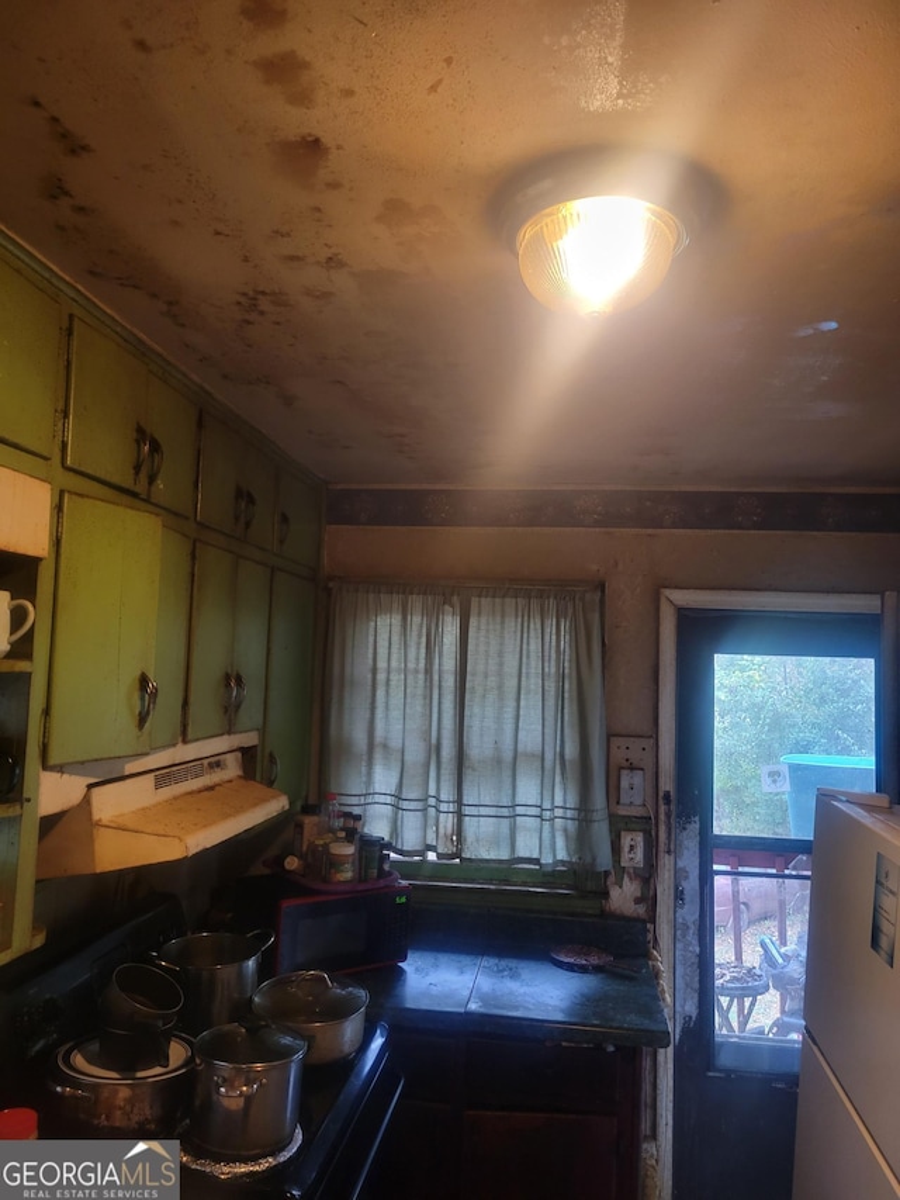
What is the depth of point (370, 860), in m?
2.764
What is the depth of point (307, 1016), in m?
2.082
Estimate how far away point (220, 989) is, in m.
2.041
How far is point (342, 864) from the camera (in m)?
2.666
